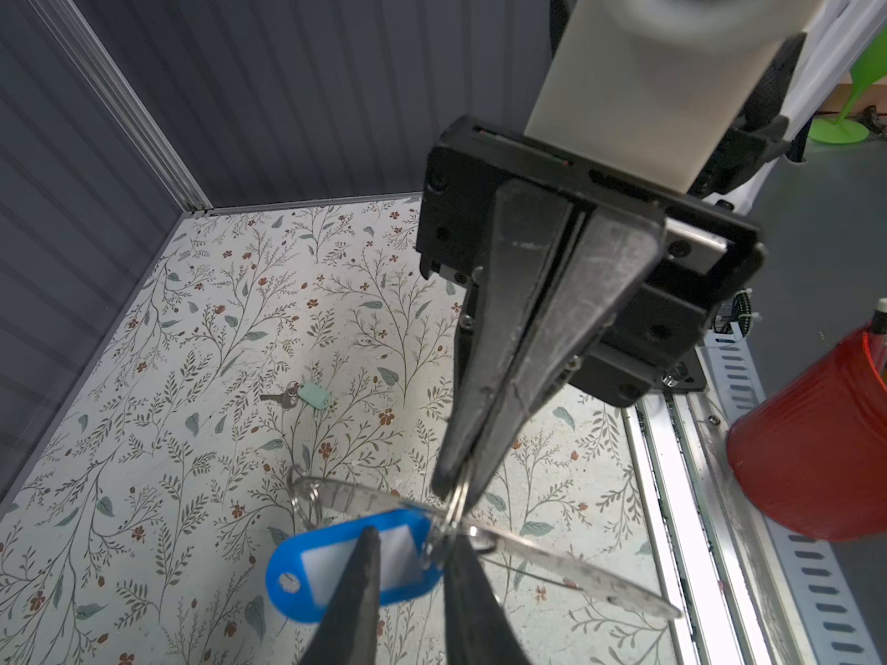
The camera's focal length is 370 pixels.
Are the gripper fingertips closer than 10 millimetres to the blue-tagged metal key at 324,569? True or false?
false

